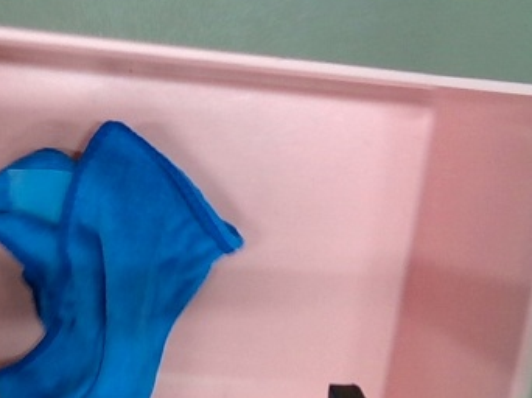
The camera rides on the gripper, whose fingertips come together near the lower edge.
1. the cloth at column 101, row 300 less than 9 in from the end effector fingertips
yep
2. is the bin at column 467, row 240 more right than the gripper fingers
yep
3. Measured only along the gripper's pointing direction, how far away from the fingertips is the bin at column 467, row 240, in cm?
12.9
